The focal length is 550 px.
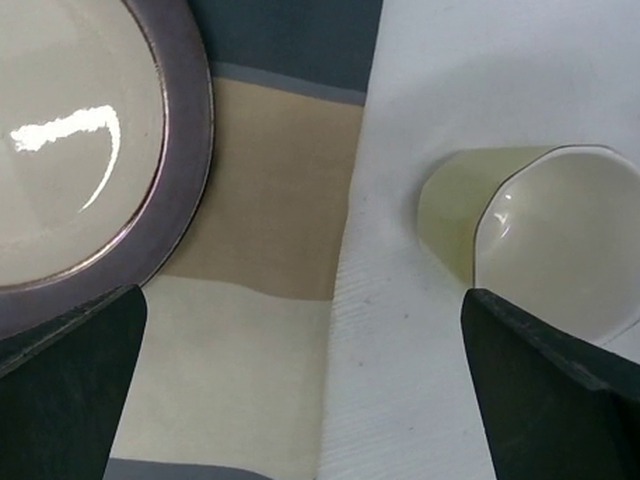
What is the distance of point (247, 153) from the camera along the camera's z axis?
0.279m

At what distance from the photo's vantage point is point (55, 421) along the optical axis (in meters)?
0.102

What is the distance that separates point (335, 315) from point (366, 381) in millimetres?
45

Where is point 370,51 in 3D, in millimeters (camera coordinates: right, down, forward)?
(26, -98, 283)

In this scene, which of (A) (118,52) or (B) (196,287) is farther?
(B) (196,287)

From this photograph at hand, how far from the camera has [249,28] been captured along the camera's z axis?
0.883 feet

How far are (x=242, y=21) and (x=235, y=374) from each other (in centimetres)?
18.6

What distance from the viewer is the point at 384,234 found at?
0.308 meters

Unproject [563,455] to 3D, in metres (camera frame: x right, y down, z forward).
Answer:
(0.039, 0.034, 0.087)

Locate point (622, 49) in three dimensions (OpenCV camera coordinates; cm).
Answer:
(17.0, -10.7, 30.3)

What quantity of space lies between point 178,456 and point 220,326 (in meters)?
0.084

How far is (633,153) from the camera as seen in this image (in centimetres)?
31.6

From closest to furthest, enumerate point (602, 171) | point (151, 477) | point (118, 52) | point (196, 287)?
point (602, 171) → point (118, 52) → point (196, 287) → point (151, 477)

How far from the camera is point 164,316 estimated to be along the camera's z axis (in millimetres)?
293

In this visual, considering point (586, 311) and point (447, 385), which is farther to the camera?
point (447, 385)

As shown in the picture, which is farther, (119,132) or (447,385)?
(447,385)

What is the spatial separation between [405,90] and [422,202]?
6.1cm

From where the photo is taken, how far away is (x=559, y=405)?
88mm

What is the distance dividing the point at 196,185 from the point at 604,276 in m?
0.189

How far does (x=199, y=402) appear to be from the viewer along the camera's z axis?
307 millimetres

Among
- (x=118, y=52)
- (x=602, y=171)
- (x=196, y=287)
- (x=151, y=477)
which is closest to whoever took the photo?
(x=602, y=171)

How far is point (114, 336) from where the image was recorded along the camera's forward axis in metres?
0.130

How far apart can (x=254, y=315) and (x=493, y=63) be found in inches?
7.45
